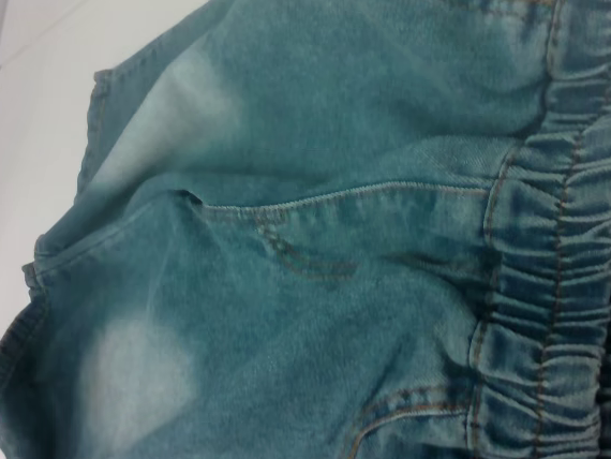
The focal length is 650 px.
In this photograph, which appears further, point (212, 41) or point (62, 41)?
point (62, 41)

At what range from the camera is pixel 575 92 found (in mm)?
233

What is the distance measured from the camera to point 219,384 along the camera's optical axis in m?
0.347

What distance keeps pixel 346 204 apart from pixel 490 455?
0.398ft

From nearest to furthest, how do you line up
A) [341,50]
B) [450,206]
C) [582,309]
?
[582,309] → [450,206] → [341,50]

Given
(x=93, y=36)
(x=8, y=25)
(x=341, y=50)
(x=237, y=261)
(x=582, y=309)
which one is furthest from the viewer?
(x=8, y=25)

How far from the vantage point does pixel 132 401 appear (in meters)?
0.420

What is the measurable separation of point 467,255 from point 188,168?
0.702 feet

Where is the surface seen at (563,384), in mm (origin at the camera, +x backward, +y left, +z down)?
(-219, -87, 52)

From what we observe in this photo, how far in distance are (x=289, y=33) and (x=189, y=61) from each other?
0.264ft

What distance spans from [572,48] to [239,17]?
0.181 meters

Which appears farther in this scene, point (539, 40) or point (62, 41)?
point (62, 41)

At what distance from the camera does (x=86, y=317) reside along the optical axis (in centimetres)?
49.6

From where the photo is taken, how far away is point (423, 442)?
249 mm

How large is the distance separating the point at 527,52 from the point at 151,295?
0.275 m

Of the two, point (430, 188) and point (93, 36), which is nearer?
point (430, 188)

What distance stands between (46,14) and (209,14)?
1.378ft

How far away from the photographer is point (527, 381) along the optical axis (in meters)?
0.226

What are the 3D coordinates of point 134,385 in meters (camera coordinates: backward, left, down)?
(-0.423, 0.110, 0.101)

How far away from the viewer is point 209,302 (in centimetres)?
37.3

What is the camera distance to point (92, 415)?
460mm

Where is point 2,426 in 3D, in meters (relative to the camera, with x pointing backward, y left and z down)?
(-0.500, 0.229, 0.149)

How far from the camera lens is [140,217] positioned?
426mm
